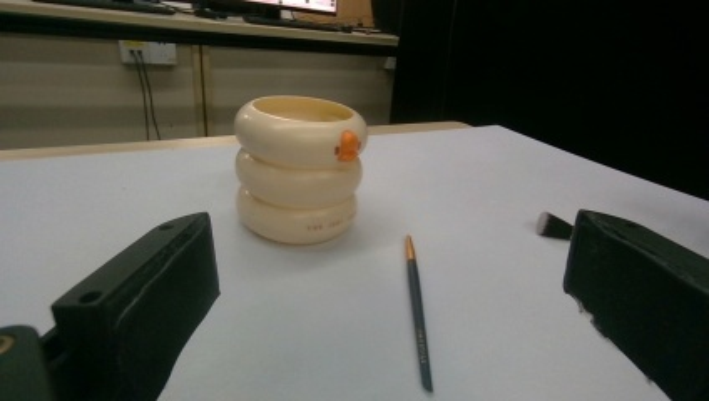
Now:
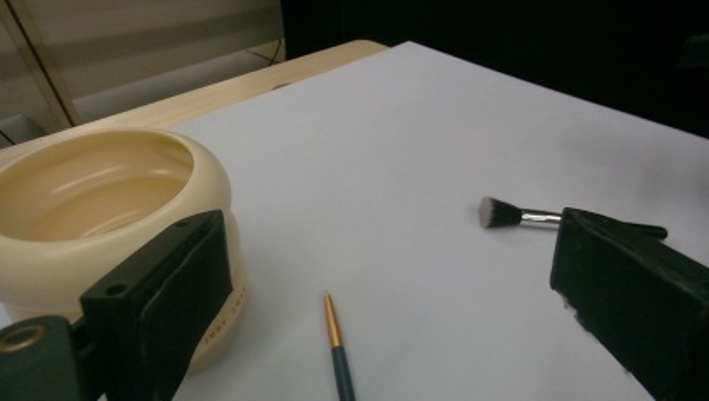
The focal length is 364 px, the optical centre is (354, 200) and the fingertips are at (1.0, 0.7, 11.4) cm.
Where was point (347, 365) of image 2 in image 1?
[417, 272]
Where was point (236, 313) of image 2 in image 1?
[346, 223]
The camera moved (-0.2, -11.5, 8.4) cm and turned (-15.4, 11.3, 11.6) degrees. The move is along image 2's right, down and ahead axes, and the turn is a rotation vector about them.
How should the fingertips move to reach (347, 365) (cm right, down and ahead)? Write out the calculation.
Match in image 1: (417, 272)
Lens distortion: small
Without the rotation = (417, 272) rotated by (15.4, -11.3, -11.6) degrees = (347, 167)
Disparity in y = 167 - 365 = -198 px
Pixels from centre = 167 - 200 = -33 px
Depth = (focal length * move down - pixels from centre * move ahead) / disparity = (364 * (-11.5) - (-33) * 8.4) / (-198) = (-4186 - (-277.2)) / (-198) = -3908.8 / (-198) = 19.7 cm
Right of the camera = (x - centre x) * depth / focal length = (347 - 354) * 19.7 / 364 = -0.4 cm
Down from the camera = (y - centre y) * depth / focal length = (365 - 200) * 19.7 / 364 = 8.9 cm
From the fingertips = (right, down, depth) - fingertips = (-0.4, 8.9, 19.7) - (1.0, 0.7, 11.4) = (-1.4, 8.2, 8.3) cm
Would closing now pinch that exact spot? no
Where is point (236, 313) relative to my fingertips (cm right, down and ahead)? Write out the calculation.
Match in image 1: (346, 223)
Lens distortion: small
Without the rotation = (346, 223) rotated by (15.4, -11.3, -11.6) degrees = (267, 133)
Disparity in y = 133 - 313 = -180 px
Pixels from centre = 133 - 200 = -67 px
Depth = (focal length * move down - pixels from centre * move ahead) / disparity = (364 * (-11.5) - (-67) * 8.4) / (-180) = (-4186 - (-562.8)) / (-180) = -3623.2 / (-180) = 20.1 cm
Right of the camera = (x - centre x) * depth / focal length = (236 - 354) * 20.1 / 364 = -6.5 cm
Down from the camera = (y - centre y) * depth / focal length = (313 - 200) * 20.1 / 364 = 6.2 cm
From the fingertips = (right, down, depth) - fingertips = (-6.5, 6.2, 20.1) - (1.0, 0.7, 11.4) = (-7.5, 5.5, 8.7) cm
Would closing now pinch that exact spot? no
